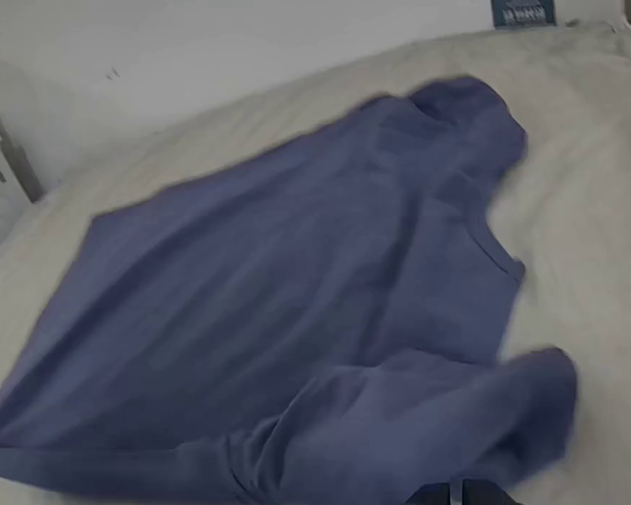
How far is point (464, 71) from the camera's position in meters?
0.633

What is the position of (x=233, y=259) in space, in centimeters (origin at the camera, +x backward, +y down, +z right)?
(-38.8, 0.5, -7.8)

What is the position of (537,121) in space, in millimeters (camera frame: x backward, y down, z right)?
(-399, -157, 236)

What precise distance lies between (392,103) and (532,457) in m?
0.426

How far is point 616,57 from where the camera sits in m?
0.499

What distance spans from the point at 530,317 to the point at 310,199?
0.264 meters

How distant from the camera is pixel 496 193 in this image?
0.324 metres

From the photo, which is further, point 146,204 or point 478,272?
point 146,204

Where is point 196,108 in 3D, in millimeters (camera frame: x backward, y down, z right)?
(-1320, -471, -419)

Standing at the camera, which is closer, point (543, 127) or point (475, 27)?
point (543, 127)

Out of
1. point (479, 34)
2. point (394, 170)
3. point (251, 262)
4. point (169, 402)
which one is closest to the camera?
point (169, 402)

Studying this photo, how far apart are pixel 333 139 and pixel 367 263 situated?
0.262 meters

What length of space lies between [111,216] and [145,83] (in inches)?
32.77

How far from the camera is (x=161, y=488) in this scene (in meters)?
0.221

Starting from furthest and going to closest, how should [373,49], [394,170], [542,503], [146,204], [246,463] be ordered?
[373,49] → [146,204] → [394,170] → [246,463] → [542,503]

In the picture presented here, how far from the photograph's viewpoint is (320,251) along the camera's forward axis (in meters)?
0.341

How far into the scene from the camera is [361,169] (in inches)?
16.72

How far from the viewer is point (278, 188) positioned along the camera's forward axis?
1.567 feet

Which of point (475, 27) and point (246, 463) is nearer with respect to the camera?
point (246, 463)

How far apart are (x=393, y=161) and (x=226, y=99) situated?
3.387 feet

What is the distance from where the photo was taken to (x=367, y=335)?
9.90 inches

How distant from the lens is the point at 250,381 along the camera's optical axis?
10.34 inches

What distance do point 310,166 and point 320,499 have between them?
1.265 feet
